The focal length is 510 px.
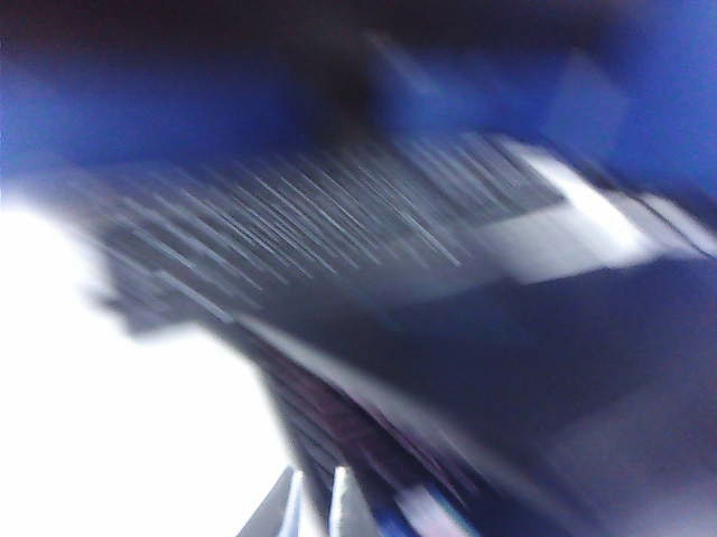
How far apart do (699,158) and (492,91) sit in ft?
1.01

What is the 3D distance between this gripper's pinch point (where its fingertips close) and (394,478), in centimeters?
13.9

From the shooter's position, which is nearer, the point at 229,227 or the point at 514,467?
the point at 514,467

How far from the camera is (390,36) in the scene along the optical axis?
15.78 inches

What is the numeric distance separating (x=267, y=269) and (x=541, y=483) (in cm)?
20.6

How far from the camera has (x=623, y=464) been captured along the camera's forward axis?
241 millimetres

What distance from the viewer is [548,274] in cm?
38.9

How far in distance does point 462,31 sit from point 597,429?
33.6 cm

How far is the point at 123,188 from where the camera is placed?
0.48m

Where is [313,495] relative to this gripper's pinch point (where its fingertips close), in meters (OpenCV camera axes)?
(-0.013, 0.055, 0.116)

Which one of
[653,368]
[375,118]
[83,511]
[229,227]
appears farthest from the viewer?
[375,118]

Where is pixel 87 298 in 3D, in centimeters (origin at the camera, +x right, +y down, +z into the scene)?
(-16.7, 1.7, 30.6)

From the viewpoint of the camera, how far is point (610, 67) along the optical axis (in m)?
0.57

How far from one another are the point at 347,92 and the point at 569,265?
0.798ft

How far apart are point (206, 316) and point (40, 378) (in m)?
0.09

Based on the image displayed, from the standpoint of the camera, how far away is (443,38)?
42.9 cm

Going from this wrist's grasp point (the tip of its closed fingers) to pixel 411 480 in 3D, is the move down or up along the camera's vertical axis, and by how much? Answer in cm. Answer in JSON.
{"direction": "down", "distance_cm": 5.4}

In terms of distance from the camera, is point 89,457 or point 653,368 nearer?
point 89,457

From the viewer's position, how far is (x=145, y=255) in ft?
1.08

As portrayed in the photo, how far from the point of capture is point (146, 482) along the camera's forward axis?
22.0 centimetres

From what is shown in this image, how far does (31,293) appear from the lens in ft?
1.01

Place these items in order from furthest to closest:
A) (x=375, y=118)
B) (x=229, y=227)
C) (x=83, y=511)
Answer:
1. (x=375, y=118)
2. (x=229, y=227)
3. (x=83, y=511)

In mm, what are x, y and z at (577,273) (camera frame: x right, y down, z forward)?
(162, 3, 396)

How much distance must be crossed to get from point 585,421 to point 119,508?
220 mm

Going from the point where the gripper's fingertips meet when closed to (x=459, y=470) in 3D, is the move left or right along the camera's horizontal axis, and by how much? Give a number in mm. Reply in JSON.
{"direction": "right", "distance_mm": 50}

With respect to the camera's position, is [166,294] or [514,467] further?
[166,294]

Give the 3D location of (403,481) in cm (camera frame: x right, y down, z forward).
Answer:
(1.5, 9.2, 22.0)
